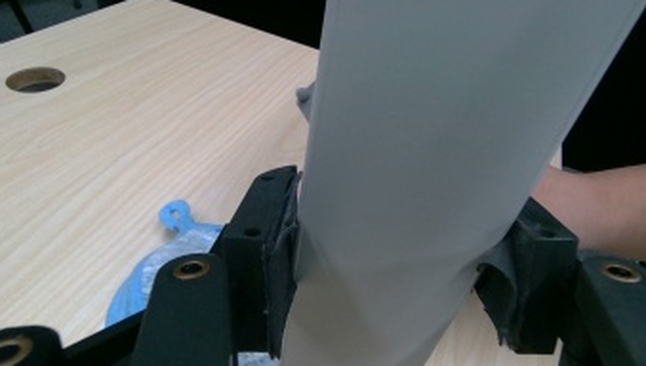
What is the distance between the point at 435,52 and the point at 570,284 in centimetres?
4.9

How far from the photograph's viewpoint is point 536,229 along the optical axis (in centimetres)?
7.6

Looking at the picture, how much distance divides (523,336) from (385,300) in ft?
0.09

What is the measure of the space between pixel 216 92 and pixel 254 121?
63mm

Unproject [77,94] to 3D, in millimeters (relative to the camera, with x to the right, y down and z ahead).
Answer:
(-238, -86, 413)

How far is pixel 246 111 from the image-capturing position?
425 millimetres

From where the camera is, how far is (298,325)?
10.7 centimetres

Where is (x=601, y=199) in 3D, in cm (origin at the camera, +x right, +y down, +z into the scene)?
(16.3, 1.0, 23.2)

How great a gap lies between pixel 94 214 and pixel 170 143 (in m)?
0.09

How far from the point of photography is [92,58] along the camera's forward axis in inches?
18.28

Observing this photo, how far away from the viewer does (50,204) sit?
311 millimetres

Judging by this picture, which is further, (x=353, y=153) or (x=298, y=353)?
(x=298, y=353)

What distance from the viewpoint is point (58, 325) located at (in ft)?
0.81

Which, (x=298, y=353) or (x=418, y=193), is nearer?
(x=418, y=193)

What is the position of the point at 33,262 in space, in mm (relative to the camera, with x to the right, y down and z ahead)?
(-186, 51, 276)

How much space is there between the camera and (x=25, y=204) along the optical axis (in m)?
0.31

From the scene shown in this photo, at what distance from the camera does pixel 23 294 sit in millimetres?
259

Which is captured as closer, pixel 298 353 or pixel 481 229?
pixel 481 229

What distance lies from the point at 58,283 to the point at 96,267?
0.02 metres

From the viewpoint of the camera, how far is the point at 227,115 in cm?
41.6

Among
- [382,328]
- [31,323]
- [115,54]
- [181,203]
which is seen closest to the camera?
[382,328]

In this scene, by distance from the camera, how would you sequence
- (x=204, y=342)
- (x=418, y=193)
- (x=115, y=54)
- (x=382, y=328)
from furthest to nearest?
(x=115, y=54) → (x=382, y=328) → (x=418, y=193) → (x=204, y=342)

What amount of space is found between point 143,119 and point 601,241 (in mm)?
381
